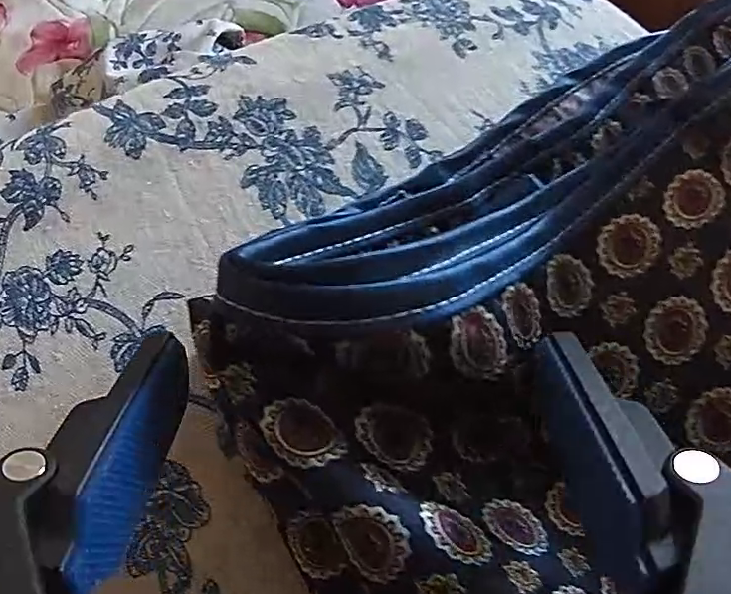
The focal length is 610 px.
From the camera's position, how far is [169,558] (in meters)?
0.122

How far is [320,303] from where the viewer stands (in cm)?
11.4

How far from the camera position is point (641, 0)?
106.0cm

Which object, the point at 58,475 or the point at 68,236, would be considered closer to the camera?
the point at 58,475

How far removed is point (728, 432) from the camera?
5.06 inches

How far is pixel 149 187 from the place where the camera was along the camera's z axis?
0.167 m

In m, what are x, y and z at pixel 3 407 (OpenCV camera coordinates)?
(-0.087, 0.030, 0.130)

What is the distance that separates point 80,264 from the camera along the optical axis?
0.500 ft

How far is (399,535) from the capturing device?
10.2cm

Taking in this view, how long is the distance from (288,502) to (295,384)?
0.95 inches

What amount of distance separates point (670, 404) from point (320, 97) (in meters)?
0.141

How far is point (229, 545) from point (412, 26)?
0.191m

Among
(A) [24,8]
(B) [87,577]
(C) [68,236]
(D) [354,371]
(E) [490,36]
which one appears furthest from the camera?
(A) [24,8]

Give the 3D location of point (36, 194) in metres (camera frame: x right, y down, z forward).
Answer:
(-0.095, -0.027, 0.158)

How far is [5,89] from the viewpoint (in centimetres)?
52.6

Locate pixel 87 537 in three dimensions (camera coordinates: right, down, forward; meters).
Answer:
(-0.035, 0.033, 0.070)

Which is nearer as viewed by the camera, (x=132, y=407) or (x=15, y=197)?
(x=132, y=407)

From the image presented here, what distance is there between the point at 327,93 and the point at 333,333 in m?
0.110

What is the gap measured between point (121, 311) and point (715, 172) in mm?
157

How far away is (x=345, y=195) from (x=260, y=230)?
0.091 ft

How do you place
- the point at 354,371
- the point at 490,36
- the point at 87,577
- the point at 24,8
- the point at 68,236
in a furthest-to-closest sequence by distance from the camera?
the point at 24,8 → the point at 490,36 → the point at 68,236 → the point at 354,371 → the point at 87,577

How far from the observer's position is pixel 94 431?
0.276ft

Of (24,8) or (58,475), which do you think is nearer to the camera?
(58,475)
